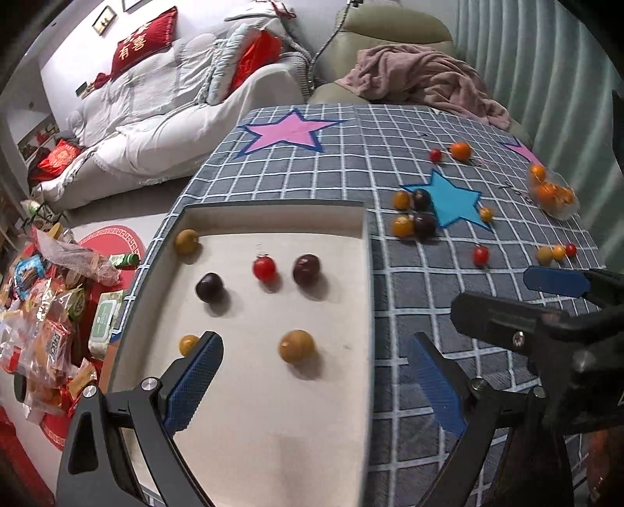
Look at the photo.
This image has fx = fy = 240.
[INFO] point (307, 77) z-depth: 83.8 centimetres
[INFO] depth reading for point (330, 347): 18.2 centimetres
[INFO] point (151, 195) depth (from camera): 128.3 centimetres
[INFO] point (330, 347) / point (307, 77) distance: 113.1 centimetres
[INFO] point (413, 261) distance to camera: 22.5 centimetres
[INFO] point (145, 277) z-depth: 19.5 centimetres
[INFO] measured depth of point (488, 270): 21.3 centimetres
[INFO] measured distance point (413, 261) to point (202, 357): 20.4 centimetres
